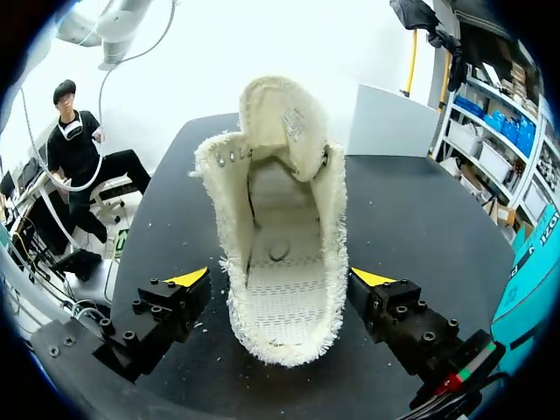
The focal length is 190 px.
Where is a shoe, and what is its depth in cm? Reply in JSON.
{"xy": [280, 202], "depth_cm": 20.8}
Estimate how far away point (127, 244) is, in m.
0.16
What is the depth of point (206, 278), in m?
0.10
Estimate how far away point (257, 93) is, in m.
0.12
